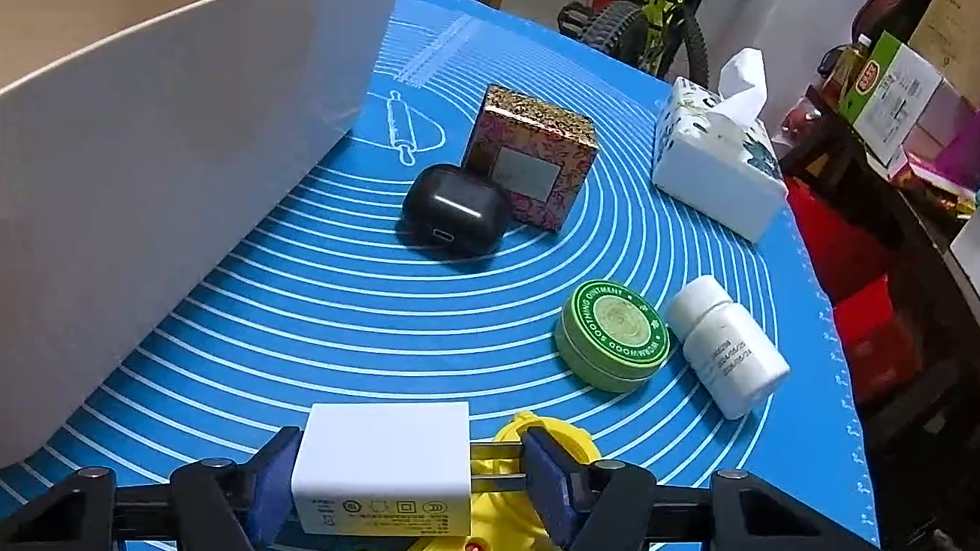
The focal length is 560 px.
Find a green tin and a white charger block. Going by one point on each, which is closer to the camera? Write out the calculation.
Green tin: at (613, 334), depth ≈ 21.7 cm
White charger block: at (382, 479), depth ≈ 11.9 cm
Compare the depths: 11.9 < 21.7
Answer: white charger block
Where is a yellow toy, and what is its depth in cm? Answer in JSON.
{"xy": [480, 550], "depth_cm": 14.2}
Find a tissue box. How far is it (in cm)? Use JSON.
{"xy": [716, 160], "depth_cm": 31.8}
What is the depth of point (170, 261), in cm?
16.5
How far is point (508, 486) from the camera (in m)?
0.128
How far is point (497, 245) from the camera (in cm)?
25.4
